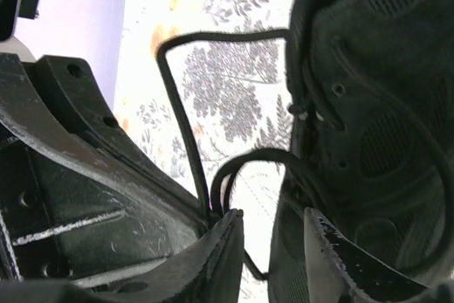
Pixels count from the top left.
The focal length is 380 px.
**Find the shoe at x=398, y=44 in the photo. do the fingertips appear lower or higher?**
lower

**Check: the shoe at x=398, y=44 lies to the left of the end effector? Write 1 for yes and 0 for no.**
0

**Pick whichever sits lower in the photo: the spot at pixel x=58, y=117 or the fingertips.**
the fingertips

